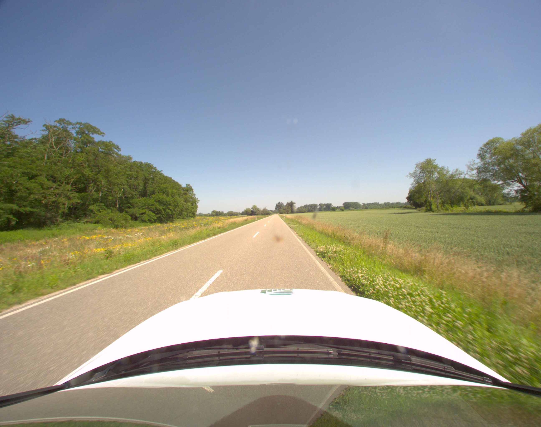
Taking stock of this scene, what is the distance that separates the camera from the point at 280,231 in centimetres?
1762

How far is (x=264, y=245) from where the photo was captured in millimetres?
9617

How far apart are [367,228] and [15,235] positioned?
38531 mm

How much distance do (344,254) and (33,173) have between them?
135ft

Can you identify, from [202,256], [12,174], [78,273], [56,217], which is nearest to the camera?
[78,273]

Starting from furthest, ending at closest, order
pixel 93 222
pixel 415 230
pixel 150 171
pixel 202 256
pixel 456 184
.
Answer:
pixel 456 184 → pixel 150 171 → pixel 93 222 → pixel 415 230 → pixel 202 256

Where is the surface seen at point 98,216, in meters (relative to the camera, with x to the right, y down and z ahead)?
(-31.64, 0.78, 36.48)

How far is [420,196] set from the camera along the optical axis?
62006 mm

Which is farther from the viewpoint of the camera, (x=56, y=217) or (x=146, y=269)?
(x=56, y=217)

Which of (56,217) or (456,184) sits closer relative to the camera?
(56,217)

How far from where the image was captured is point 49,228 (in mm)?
30374

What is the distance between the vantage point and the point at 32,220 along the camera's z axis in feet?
87.5

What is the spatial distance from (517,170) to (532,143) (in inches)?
193

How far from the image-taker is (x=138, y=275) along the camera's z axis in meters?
5.25

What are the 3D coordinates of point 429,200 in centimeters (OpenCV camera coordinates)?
(4920, -377, 6401)

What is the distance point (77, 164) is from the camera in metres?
35.2

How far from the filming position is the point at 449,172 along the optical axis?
2744 inches

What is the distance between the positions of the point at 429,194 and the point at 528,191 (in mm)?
25771

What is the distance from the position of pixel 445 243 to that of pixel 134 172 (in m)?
58.8

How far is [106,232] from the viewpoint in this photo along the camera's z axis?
100ft

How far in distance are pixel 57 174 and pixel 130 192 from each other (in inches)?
688

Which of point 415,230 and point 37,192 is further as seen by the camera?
point 37,192

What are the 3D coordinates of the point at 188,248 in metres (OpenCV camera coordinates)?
(-4.03, 1.69, 9.48)
